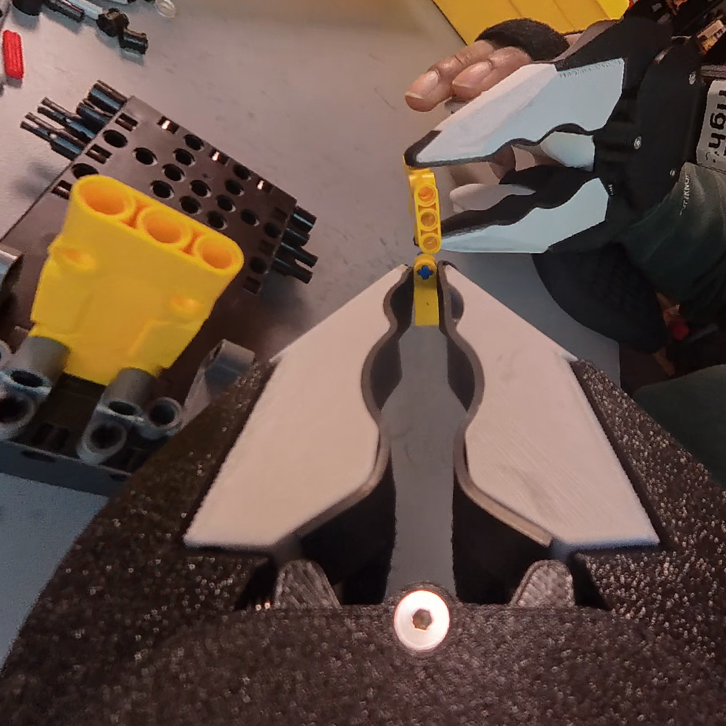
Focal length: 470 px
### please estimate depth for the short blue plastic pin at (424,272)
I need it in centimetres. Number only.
14.2

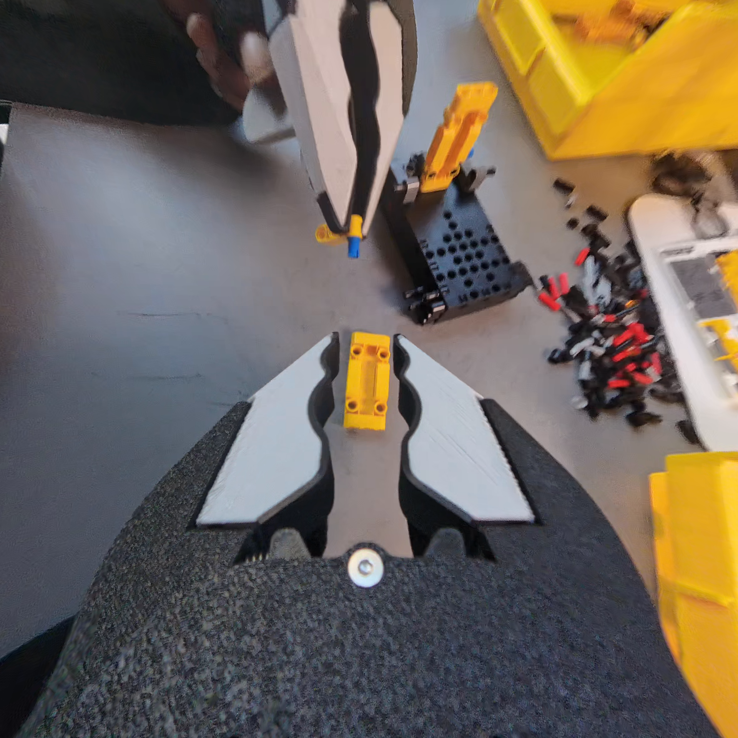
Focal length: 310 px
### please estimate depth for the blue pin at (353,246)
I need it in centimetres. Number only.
13.0

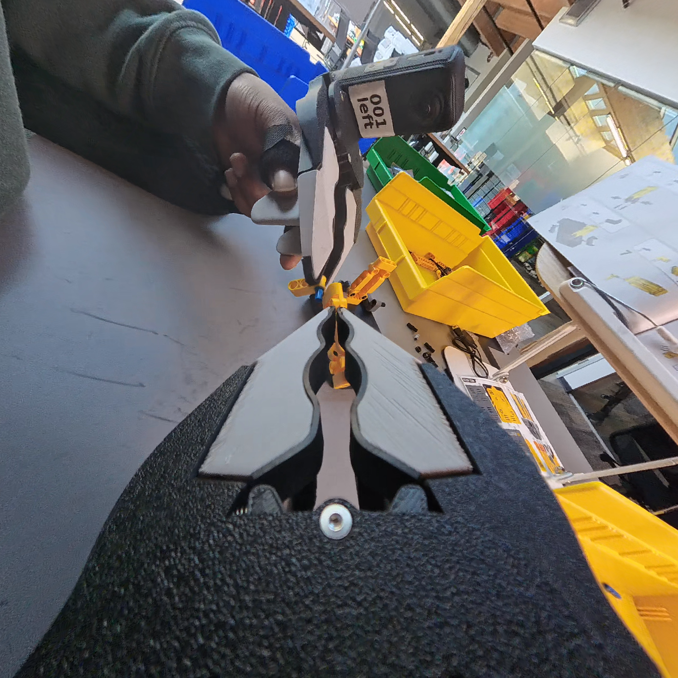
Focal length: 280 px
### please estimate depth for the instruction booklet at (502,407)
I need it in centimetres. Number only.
38.2

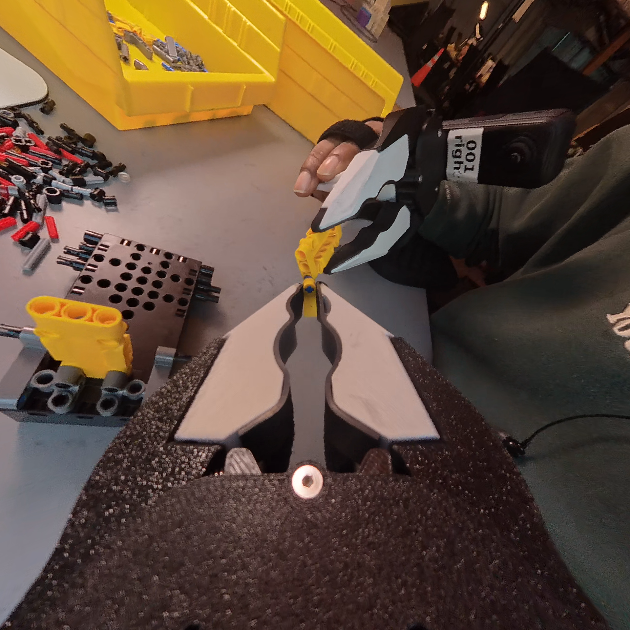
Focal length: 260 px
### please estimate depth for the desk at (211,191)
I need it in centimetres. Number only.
25.6

